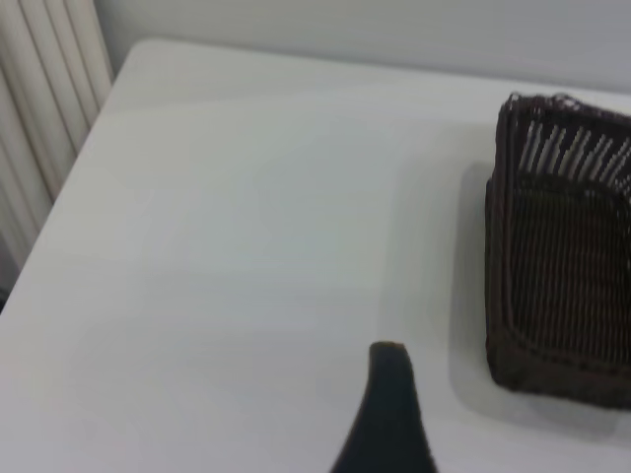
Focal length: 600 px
estimated depth of the spot at pixel column 140, row 124 (cm) = 70.2
estimated depth of the spot at pixel column 224, row 168 (cm) = 66.9
distant one of the spot at pixel column 484, row 290, the spot at pixel column 6, row 235 = spot at pixel column 6, row 235
measured depth of the spot at pixel column 167, row 400 (cm) = 50.7
viewer distance to the spot at pixel column 391, row 371 (cm) = 11.3
